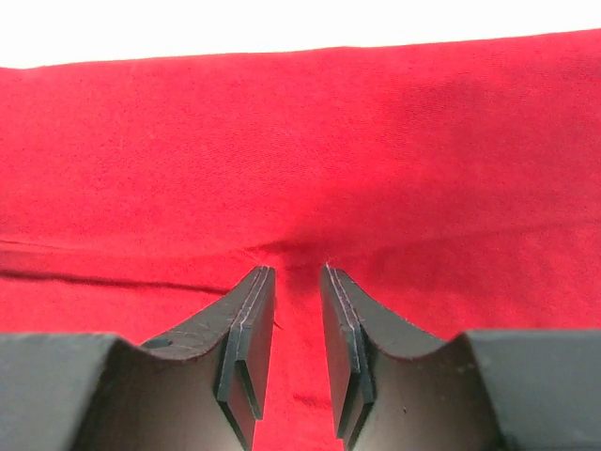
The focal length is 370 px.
Comparing how far the surface at <300, 96> and the surface at <248, 305> are from the camera, the farther is the surface at <300, 96>.
By my estimate, the surface at <229, 212> is 172 mm from the camera.
The camera sees the surface at <286, 315> at a depth of 195 mm.
Between the surface at <357, 303> and the surface at <421, 173>, the nearer to the camera turns out to be the surface at <357, 303>.
The surface at <229, 212> and the surface at <248, 305> sit about 81 mm from each other.
From the viewpoint of this photo, the surface at <117, 273> is 210 mm away.
